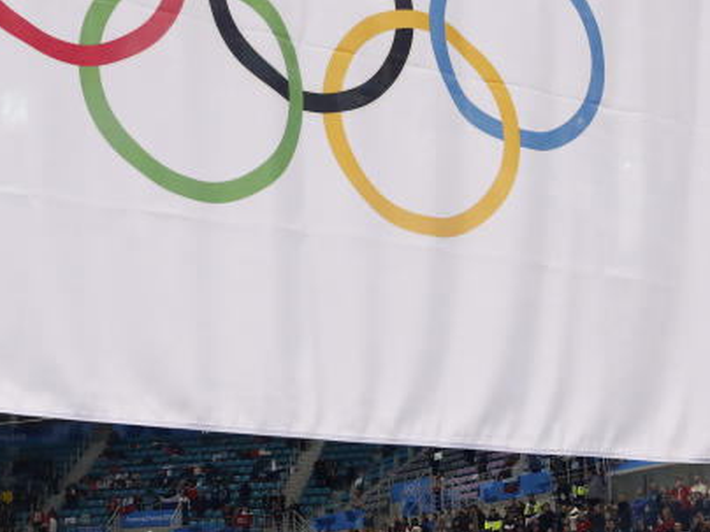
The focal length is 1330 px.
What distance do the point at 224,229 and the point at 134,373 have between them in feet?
1.07

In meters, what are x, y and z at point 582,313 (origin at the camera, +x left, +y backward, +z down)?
(-0.48, -2.86, 0.10)

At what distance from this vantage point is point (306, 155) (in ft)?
8.46

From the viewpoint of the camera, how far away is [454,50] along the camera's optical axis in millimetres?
2819

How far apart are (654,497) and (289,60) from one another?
14695 millimetres

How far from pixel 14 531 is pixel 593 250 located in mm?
28884

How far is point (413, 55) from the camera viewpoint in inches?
109

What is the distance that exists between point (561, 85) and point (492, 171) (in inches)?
11.8

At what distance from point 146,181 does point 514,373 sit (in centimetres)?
87

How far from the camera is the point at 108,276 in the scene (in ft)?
7.64

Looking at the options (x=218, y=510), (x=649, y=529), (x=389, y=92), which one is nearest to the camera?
(x=389, y=92)

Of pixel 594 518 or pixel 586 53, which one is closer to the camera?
pixel 586 53

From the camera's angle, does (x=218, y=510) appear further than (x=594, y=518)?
Yes

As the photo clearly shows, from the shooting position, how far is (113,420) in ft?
7.70

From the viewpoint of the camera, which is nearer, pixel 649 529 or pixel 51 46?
pixel 51 46

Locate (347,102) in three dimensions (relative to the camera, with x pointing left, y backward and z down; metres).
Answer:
(0.02, -2.65, -0.32)

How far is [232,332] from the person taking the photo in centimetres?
244

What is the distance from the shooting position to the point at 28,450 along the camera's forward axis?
1262 inches

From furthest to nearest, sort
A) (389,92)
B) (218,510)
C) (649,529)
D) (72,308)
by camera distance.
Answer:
(218,510) → (649,529) → (389,92) → (72,308)

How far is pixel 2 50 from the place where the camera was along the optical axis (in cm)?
229

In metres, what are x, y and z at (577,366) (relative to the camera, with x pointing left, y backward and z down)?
(-0.47, -2.83, 0.21)

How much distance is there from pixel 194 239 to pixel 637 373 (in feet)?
3.46

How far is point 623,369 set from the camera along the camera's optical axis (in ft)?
9.46
